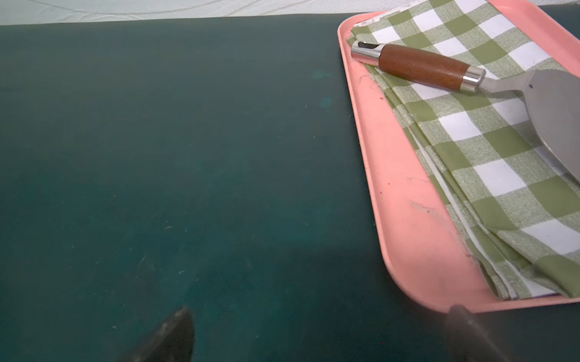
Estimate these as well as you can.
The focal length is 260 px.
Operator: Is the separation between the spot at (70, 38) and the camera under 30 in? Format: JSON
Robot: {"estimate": true}
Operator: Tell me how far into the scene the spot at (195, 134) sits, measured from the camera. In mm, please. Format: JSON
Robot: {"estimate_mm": 260}
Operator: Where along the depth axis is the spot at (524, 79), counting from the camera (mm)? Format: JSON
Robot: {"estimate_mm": 188}
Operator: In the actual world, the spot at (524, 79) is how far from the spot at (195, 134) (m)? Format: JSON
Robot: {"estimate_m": 0.289}
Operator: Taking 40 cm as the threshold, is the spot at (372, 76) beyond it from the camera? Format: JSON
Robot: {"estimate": false}
